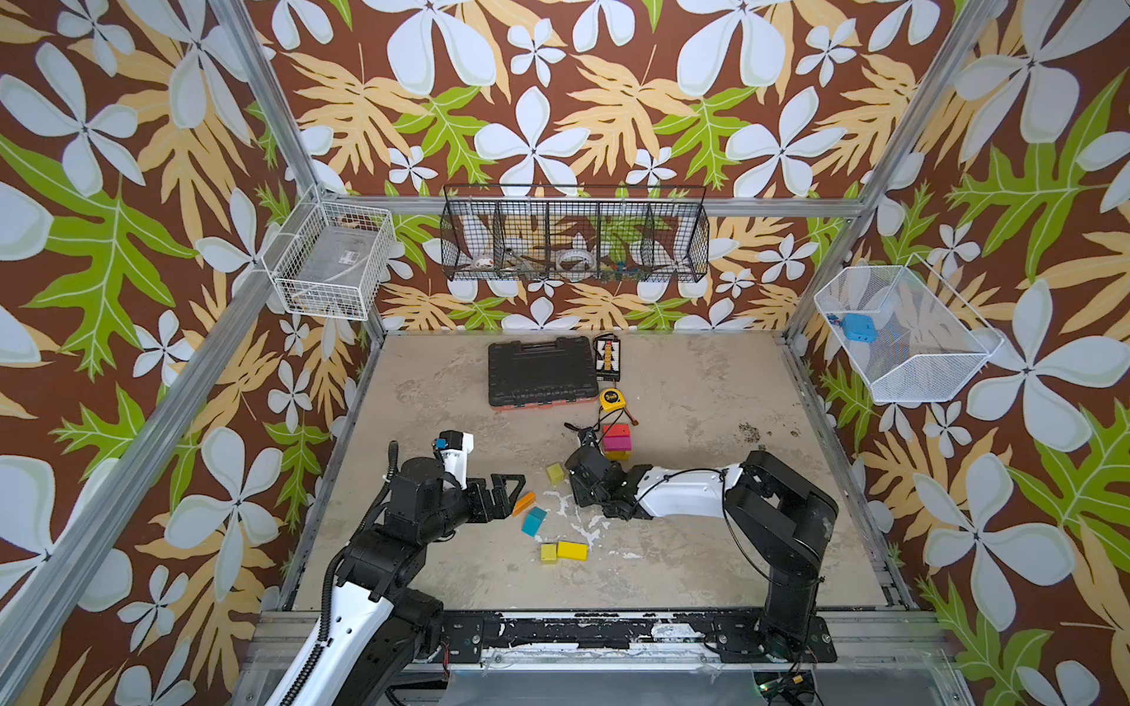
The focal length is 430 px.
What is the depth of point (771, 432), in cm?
103.1
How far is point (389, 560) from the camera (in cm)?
51.7
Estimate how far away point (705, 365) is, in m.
1.163
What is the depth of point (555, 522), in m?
0.891
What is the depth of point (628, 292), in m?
1.164
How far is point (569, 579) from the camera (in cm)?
82.2
